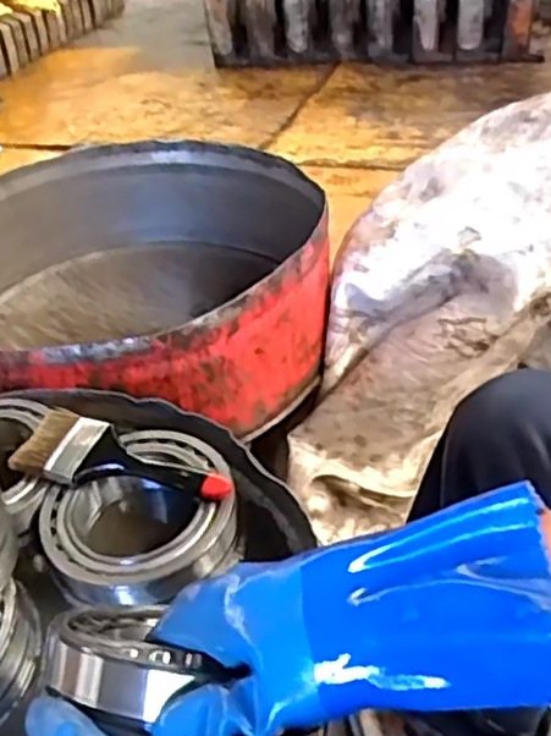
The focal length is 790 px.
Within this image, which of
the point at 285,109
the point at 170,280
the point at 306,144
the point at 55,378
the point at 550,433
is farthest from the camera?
the point at 285,109

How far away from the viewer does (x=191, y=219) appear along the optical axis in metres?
1.33

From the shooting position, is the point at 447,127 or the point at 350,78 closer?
the point at 447,127

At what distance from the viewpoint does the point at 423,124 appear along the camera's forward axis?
2.23 meters

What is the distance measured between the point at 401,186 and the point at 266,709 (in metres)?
0.89

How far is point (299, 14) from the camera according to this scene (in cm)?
256.6

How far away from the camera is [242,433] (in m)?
0.95

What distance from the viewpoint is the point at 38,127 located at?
2.38m

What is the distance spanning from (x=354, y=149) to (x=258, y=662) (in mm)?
1896

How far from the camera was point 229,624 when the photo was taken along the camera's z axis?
15.02 inches

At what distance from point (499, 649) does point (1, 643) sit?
15.14 inches

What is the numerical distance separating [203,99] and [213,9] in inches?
14.18

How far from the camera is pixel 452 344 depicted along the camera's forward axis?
36.91 inches

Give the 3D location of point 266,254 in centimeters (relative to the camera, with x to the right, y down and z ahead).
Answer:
(-1.4, -18.6, 128.6)

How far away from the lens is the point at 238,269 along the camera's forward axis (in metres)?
1.25

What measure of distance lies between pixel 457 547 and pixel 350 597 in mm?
53

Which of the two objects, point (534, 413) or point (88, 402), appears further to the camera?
point (88, 402)

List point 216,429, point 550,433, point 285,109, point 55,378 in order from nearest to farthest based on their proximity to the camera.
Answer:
point 550,433 < point 216,429 < point 55,378 < point 285,109

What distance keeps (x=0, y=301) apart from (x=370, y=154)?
1.19 m

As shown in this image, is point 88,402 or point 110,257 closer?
point 88,402

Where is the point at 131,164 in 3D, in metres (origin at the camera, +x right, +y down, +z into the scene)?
(-0.233, -0.329, 1.253)

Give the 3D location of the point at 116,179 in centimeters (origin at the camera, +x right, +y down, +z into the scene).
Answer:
(-26.1, -31.0, 127.1)

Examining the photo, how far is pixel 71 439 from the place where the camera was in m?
0.69
